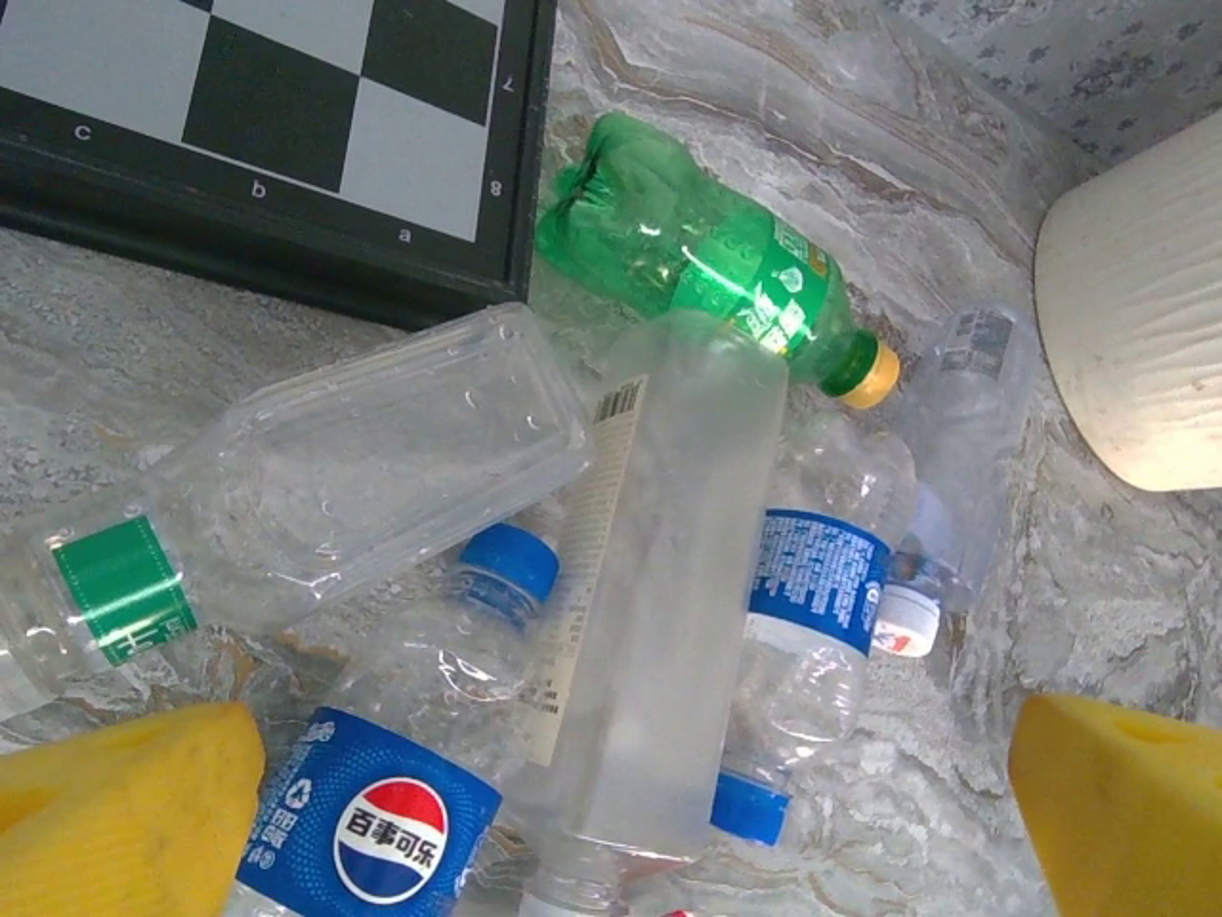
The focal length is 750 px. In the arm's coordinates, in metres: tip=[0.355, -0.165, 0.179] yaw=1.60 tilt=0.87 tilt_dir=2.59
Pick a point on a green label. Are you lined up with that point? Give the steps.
Green label: at (125, 587)
Going straight down, the gripper lands at: (387, 694)
Error right in the image ≈ -0.059 m
Error up in the image ≈ 0.024 m
Image right, in the arm's axes = (cos(yaw), sin(yaw)) = (cos(1.60), sin(1.60)) = (-0.029, 1.000)
Image up, in the arm's axes = (-sin(yaw), cos(yaw)) = (-1.000, -0.029)
Move = error right · image right + error up · image up = -0.059 · (-0.029, 1.000) + 0.024 · (-1.000, -0.029) = (-0.022, -0.060) m
Target = tip + move = (0.355, -0.165) + (-0.022, -0.060) = (0.333, -0.225) m
Distance to move = √((-0.022)² + (-0.060)²) = 0.064 m
Lined up (within 0.02 m)? 0.064 ≥ 0.02, so no
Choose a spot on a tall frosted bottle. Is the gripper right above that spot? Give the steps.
Tall frosted bottle: at (608, 801)
Going straight down, the gripper lands at: (387, 694)
Error right in the image ≈ 0.061 m
Error up in the image ≈ -0.031 m
Image right, in the arm's axes = (cos(yaw), sin(yaw)) = (cos(1.60), sin(1.60)) = (-0.029, 1.000)
Image up, in the arm's axes = (-sin(yaw), cos(yaw)) = (-1.000, -0.029)
Move = error right · image right + error up · image up = 0.061 · (-0.029, 1.000) + (-0.031) · (-1.000, -0.029) = (0.029, 0.062) m
Target = tip + move = (0.355, -0.165) + (0.029, 0.062) = (0.384, -0.103) m
Distance to move = √(0.029² + 0.062²) = 0.068 m
Lined up (within 0.02 m)? 0.068 ≥ 0.02, so no
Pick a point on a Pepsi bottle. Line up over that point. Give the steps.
Pepsi bottle: at (379, 807)
Going straight down, the gripper lands at: (387, 694)
Error right in the image ≈ -0.002 m
Error up in the image ≈ -0.025 m
Image right, in the arm's axes = (cos(yaw), sin(yaw)) = (cos(1.60), sin(1.60)) = (-0.029, 1.000)
Image up, in the arm's axes = (-sin(yaw), cos(yaw)) = (-1.000, -0.029)
Move = error right · image right + error up · image up = -0.002 · (-0.029, 1.000) + (-0.025) · (-1.000, -0.029) = (0.025, -0.001) m
Target = tip + move = (0.355, -0.165) + (0.025, -0.001) = (0.380, -0.166) m
Distance to move = √(0.025² + (-0.001)²) = 0.025 m
Already lined up (within 0.02 m)? 0.025 ≥ 0.02, so no
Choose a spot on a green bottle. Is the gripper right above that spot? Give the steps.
Green bottle: at (652, 234)
Going straight down, the gripper lands at: (387, 694)
Error right in the image ≈ 0.077 m
Error up in the image ≈ 0.148 m
Image right, in the arm's axes = (cos(yaw), sin(yaw)) = (cos(1.60), sin(1.60)) = (-0.029, 1.000)
Image up, in the arm's axes = (-sin(yaw), cos(yaw)) = (-1.000, -0.029)
Move = error right · image right + error up · image up = 0.077 · (-0.029, 1.000) + 0.148 · (-1.000, -0.029) = (-0.150, 0.073) m
Target = tip + move = (0.355, -0.165) + (-0.150, 0.073) = (0.205, -0.092) m
Distance to move = √((-0.150)² + 0.073²) = 0.167 m
Lined up (within 0.02 m)? 0.167 ≥ 0.02, so no
